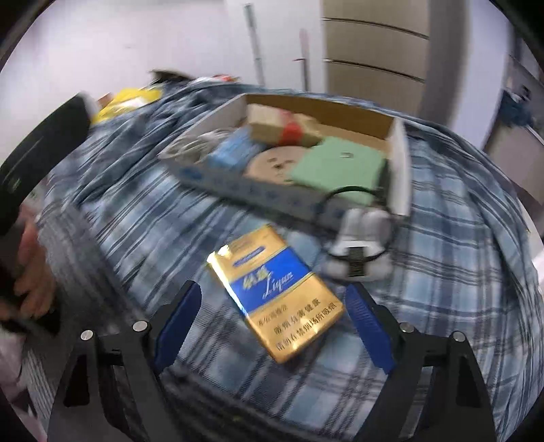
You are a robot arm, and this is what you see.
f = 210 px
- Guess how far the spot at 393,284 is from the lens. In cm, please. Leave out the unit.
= 13.7
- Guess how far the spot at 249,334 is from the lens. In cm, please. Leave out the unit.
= 12.8
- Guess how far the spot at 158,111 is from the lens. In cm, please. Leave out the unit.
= 36.1
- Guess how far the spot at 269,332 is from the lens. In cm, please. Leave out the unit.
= 10.5
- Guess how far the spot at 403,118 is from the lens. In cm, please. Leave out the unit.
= 27.8
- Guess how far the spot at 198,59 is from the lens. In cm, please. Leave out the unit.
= 218.6
